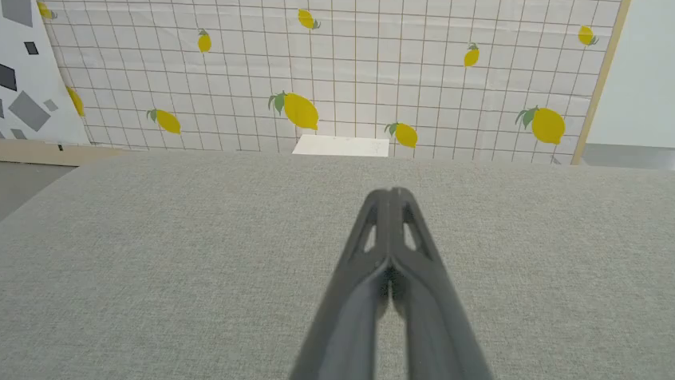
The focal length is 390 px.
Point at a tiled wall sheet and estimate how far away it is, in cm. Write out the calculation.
Location: (407, 26)
Edges: (47, 23), (608, 42)
Size in pixels = √((608 - 47)² + (42 - 23)²) = 561 px
Real size ≈ 121.7 cm
Depth = focal length · real size / size in pixels = 390 · 121.7 / 561 = 84.6 cm
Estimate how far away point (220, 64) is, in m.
0.871
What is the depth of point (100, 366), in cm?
20.8
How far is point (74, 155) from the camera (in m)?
1.020
